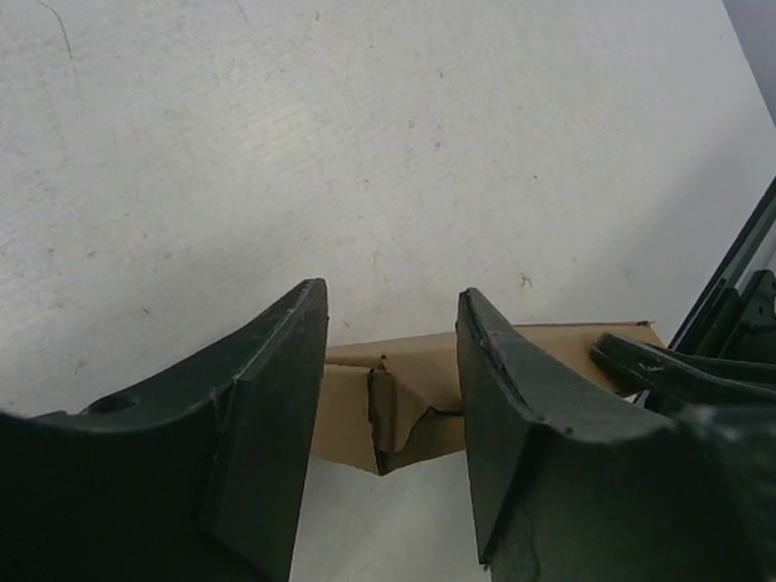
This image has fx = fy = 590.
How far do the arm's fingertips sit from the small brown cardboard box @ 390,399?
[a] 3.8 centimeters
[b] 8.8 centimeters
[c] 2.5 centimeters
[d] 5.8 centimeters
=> c
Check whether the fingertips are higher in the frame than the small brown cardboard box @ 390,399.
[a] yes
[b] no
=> a
